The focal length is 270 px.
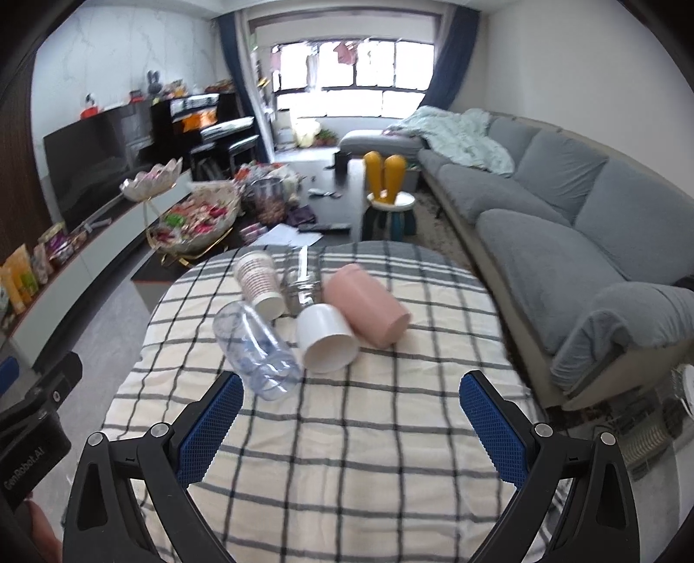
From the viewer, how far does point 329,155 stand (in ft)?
11.139

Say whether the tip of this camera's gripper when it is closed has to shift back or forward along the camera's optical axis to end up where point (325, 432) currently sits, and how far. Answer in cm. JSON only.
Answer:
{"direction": "forward", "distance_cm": 13.1}

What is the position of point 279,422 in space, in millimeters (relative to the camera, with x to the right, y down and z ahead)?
(-79, 138, 267)

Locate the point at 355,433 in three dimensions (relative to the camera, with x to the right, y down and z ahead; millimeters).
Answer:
(5, 145, 259)

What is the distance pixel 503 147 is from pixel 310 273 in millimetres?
2079

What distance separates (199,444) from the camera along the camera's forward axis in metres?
0.065

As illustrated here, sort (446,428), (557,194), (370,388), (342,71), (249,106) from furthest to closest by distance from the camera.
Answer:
(342,71)
(249,106)
(557,194)
(370,388)
(446,428)

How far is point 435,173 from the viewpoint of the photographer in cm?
159.2

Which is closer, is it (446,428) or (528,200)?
(446,428)

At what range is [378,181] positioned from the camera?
49.56 inches

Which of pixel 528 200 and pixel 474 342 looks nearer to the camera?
pixel 474 342

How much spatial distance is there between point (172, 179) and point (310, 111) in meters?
4.286

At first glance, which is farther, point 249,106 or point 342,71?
point 342,71

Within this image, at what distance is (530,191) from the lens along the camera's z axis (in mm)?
1283

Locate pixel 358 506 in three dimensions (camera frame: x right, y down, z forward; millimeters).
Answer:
(7, 199, 198)

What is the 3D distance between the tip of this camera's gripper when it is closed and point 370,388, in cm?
18.9

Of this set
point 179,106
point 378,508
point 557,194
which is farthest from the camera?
point 179,106

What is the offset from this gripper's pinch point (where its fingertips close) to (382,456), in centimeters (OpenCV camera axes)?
(3.1, 12.7, 11.0)

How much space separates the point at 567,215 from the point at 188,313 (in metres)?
1.638

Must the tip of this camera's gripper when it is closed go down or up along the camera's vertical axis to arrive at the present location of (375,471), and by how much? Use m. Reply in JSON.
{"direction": "down", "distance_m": 0.137}

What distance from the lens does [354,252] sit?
0.511m

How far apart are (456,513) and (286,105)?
5.051m

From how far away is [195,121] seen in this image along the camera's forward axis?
165.1 cm

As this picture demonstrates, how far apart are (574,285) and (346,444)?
73.5 cm

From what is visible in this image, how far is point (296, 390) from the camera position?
299 mm

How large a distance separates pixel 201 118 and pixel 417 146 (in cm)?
192.0

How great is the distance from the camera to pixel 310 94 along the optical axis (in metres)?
3.467
